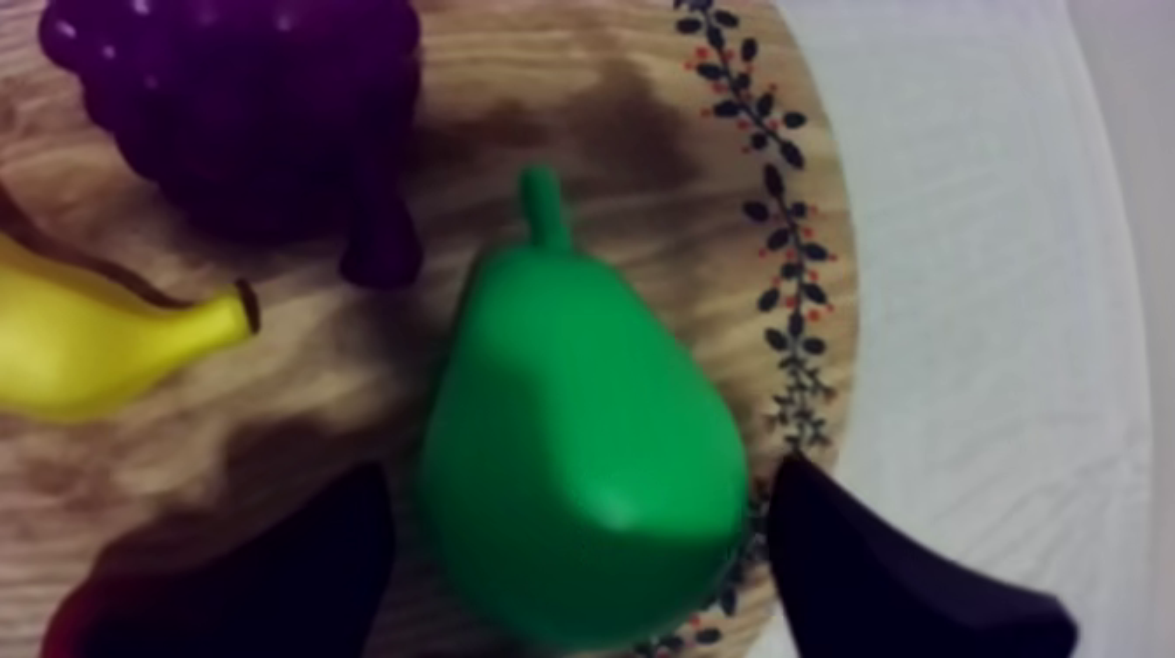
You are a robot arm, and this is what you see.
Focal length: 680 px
**Question:** In the real world, how wide is the pear at (584, 464)?
**Answer:** around 0.055 m

